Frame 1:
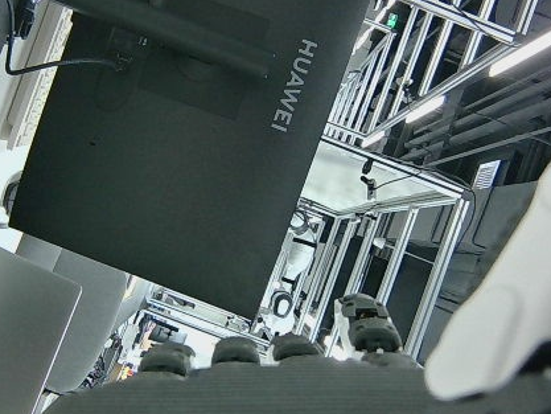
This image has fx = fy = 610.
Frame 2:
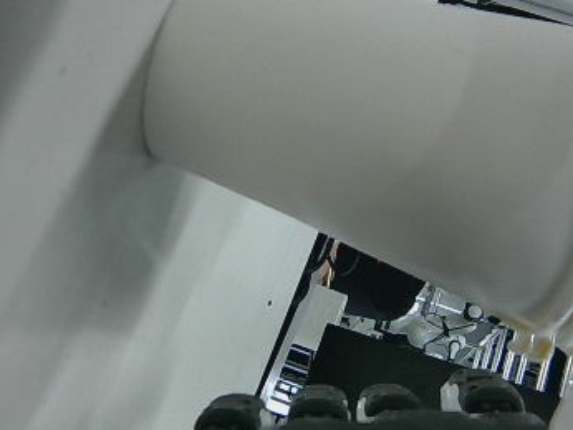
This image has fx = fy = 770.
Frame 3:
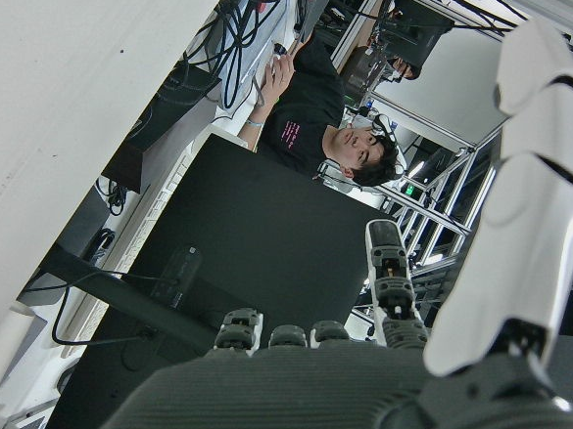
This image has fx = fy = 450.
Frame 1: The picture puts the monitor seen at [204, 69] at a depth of 68.8 centimeters.
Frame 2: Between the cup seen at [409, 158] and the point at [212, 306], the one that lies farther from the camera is the point at [212, 306].
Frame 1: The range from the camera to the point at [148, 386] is 12.0 centimeters.
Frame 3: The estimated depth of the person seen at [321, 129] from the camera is 161.8 centimeters.
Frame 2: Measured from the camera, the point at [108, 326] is 21.4 centimeters away.
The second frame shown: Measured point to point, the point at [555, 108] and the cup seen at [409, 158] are 3.0 centimeters apart.
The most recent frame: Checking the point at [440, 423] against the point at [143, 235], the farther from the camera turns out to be the point at [143, 235].
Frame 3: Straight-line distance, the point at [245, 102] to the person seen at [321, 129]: 52.6 centimeters.
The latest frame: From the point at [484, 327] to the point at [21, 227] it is 43.5 centimeters.
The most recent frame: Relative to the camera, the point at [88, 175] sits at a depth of 47.6 centimeters.
